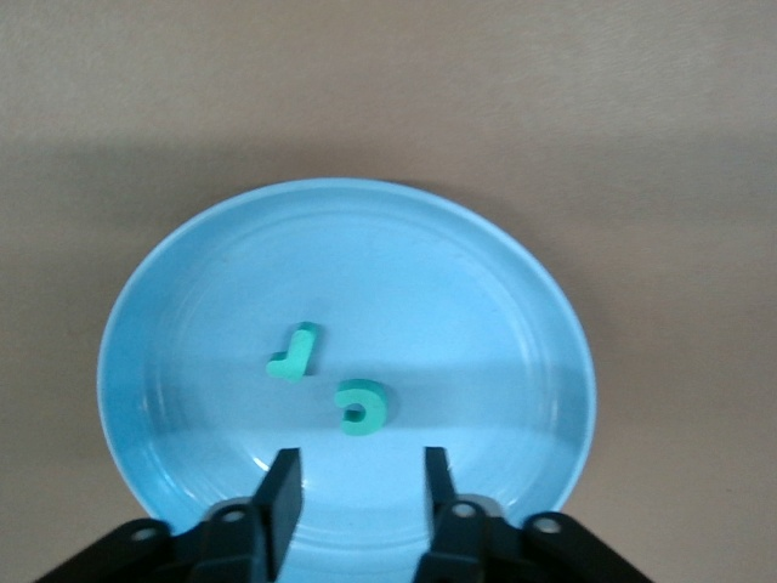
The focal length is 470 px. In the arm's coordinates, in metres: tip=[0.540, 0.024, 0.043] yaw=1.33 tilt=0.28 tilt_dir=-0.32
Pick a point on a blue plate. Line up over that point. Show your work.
Blue plate: pixel (486, 281)
Going straight down, the gripper lands at: (370, 406)
Offset right in the picture: about 0.048 m
Offset up in the picture: about 0.056 m
Picture right, in the arm's axes = (cos(yaw), sin(yaw)) = (cos(1.33), sin(1.33)) = (0.238, 0.971)
Picture up, in the arm's axes = (-sin(yaw), cos(yaw)) = (-0.971, 0.238)
Move = offset right * picture right + offset up * picture up = 0.048 * (0.238, 0.971) + 0.056 * (-0.971, 0.238) = (-0.043, 0.060) m
New position = tip + move = (0.540, 0.024) + (-0.043, 0.060) = (0.497, 0.084) m
Length of the move = sqrt((-0.043)^2 + 0.060^2) = 0.074 m
Lined up before the move (within 0.02 m)? 0.074 >= 0.02, so no
